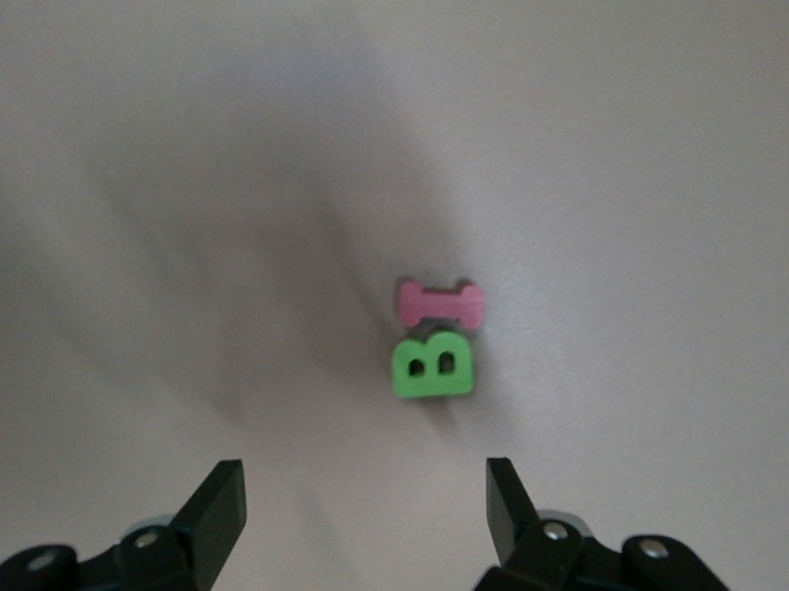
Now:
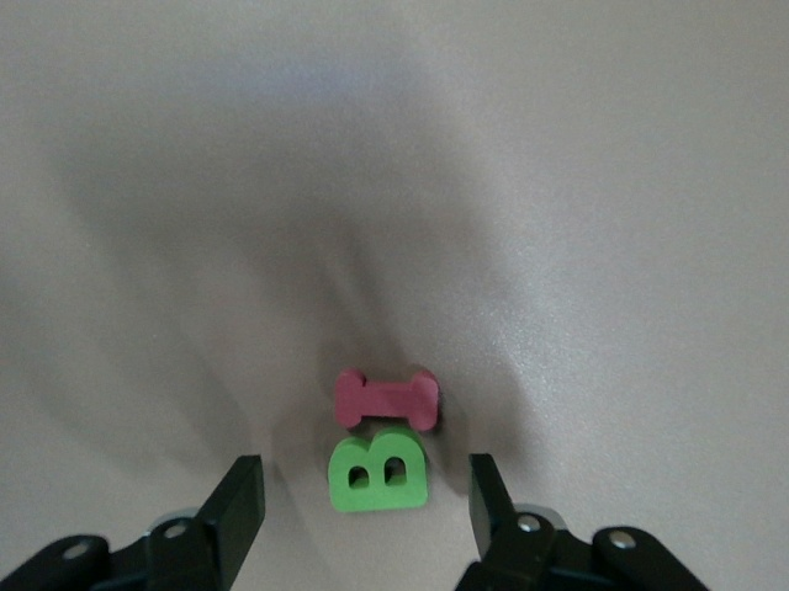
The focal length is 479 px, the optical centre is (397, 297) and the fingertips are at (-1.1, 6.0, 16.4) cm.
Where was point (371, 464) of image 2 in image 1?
[427, 357]
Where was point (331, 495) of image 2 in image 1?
[393, 383]
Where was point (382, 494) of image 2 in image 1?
[436, 382]
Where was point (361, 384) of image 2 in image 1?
[419, 293]
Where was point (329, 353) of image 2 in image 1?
[392, 267]
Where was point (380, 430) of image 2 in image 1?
[435, 329]
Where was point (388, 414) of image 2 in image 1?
[442, 316]
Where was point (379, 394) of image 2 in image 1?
[434, 301]
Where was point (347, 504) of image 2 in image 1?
[406, 390]
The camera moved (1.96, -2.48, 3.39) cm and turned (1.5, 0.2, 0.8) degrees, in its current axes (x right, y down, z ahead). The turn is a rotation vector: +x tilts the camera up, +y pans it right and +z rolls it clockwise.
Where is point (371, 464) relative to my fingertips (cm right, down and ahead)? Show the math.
In image 1: (427, 357)
Lens distortion: small
Without the rotation = (427, 357) rotated by (-1.5, -0.2, -0.8) degrees = (426, 369)
Disparity in y = 369 - 464 = -95 px
Pixels from centre = 369 - 297 = 72 px
Depth = (focal length * move down - pixels from centre * move ahead) / disparity = (479 * (-2.48) - 72 * 3.39) / (-95) = (-1187.92 - 244.08) / (-95) = -1432 / (-95) = 15.1 cm
Right of the camera = (x - centre x) * depth / focal length = (371 - 397) * 15.1 / 479 = -0.8 cm
Down from the camera = (y - centre y) * depth / focal length = (464 - 297) * 15.1 / 479 = 5.3 cm
Offset = (right, down, depth) - fingertips = (-0.8, 5.3, 15.1) - (-1.1, 6.0, 16.4) = (0.3, -0.7, -1.3) cm
If I closed now, would that point be between the fingertips? yes
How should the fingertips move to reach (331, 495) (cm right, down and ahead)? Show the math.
In image 1: (393, 383)
Lens distortion: small
Without the rotation = (393, 383) rotated by (-1.5, -0.2, -0.8) degrees = (393, 396)
Disparity in y = 396 - 495 = -99 px
Pixels from centre = 396 - 297 = 99 px
Depth = (focal length * move down - pixels from centre * move ahead) / disparity = (479 * (-2.48) - 99 * 3.39) / (-99) = (-1187.92 - 335.61) / (-99) = -1523.53 / (-99) = 15.4 cm
Right of the camera = (x - centre x) * depth / focal length = (331 - 397) * 15.4 / 479 = -2.1 cm
Down from the camera = (y - centre y) * depth / focal length = (495 - 297) * 15.4 / 479 = 6.4 cm
Offset = (right, down, depth) - fingertips = (-2.1, 6.4, 15.4) - (-1.1, 6.0, 16.4) = (-1.0, 0.4, -1.0) cm
If I closed now, would that point be between the fingertips? yes
